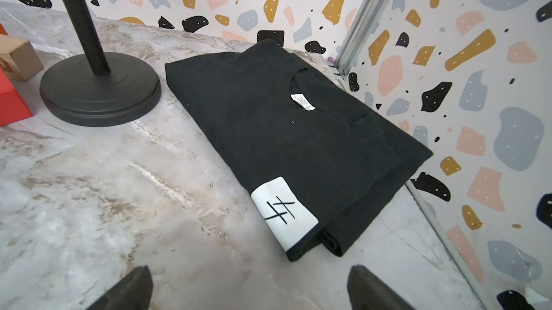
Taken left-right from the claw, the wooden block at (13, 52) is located 9.3in left.
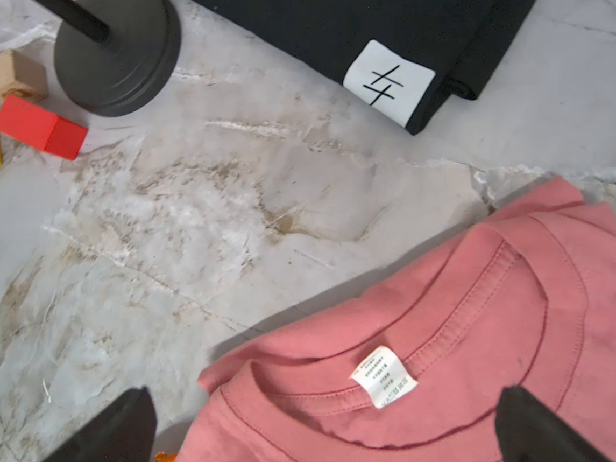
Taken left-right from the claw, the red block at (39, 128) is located 8.8in left.
